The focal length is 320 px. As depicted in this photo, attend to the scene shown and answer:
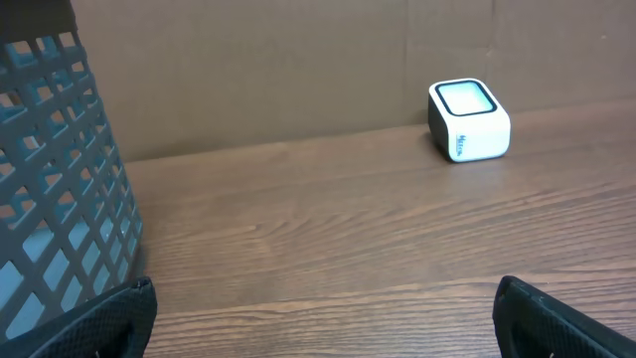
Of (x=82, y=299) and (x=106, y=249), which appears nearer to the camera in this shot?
(x=82, y=299)

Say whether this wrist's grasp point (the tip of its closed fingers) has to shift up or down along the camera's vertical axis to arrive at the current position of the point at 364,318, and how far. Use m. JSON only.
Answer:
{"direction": "down", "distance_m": 0.084}

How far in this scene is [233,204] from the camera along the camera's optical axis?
1.489 feet

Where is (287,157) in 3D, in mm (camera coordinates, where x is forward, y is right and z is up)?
(562, -56, 39)

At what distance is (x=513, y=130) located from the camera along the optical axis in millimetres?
543

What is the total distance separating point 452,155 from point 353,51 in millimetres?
250

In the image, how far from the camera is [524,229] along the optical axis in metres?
0.340

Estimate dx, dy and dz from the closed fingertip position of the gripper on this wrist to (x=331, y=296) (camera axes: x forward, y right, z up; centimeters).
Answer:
(20.2, 1.2, -7.4)

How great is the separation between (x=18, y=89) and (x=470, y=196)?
16.89 inches

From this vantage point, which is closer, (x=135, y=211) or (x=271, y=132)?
(x=135, y=211)

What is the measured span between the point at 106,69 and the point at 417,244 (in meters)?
0.608

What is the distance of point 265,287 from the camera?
0.317 m

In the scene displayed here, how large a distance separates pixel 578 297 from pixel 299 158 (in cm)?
40.4

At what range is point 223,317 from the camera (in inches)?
11.50

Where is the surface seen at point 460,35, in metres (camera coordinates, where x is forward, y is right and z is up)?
(0.545, 0.240, 0.246)

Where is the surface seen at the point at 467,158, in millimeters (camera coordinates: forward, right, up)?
(469, 216, 31)

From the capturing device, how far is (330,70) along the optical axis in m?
0.576

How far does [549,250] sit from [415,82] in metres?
0.371

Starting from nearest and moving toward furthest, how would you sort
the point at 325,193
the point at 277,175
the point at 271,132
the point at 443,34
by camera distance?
the point at 325,193 < the point at 277,175 < the point at 443,34 < the point at 271,132

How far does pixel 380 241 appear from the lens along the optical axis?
1.156 feet

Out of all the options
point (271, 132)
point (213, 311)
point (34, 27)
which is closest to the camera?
point (34, 27)

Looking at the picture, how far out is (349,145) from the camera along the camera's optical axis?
1.874ft

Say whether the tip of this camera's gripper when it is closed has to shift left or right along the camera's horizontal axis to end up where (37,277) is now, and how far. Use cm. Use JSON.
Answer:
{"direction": "left", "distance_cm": 15.5}

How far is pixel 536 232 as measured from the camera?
13.18 inches

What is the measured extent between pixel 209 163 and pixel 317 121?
21.6cm

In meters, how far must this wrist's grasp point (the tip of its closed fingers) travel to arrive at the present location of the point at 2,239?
0.168

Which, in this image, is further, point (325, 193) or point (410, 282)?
point (325, 193)
